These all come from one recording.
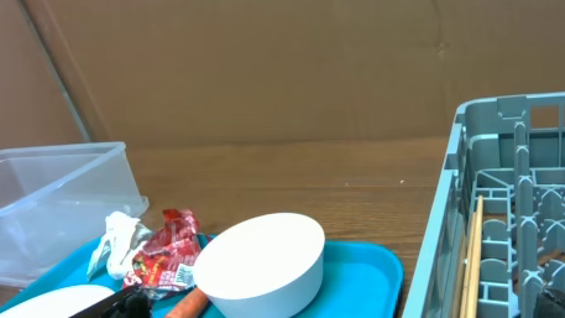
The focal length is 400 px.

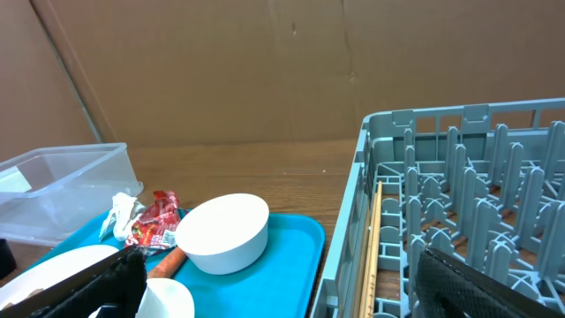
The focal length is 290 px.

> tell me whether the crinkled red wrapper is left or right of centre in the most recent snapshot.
left
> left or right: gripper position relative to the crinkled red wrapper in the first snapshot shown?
right
